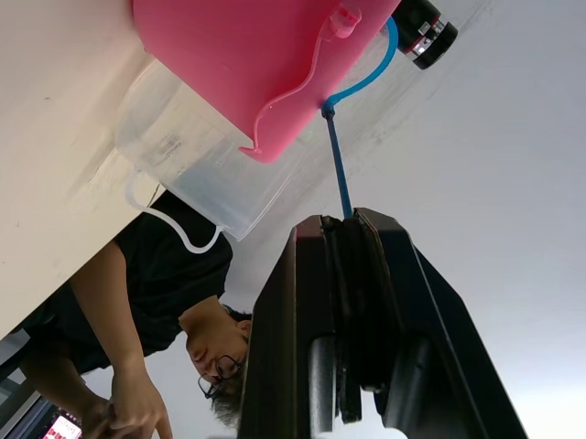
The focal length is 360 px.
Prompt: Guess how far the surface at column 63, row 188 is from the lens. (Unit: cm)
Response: 23.8 cm

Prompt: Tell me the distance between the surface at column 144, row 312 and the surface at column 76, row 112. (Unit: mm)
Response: 797 mm

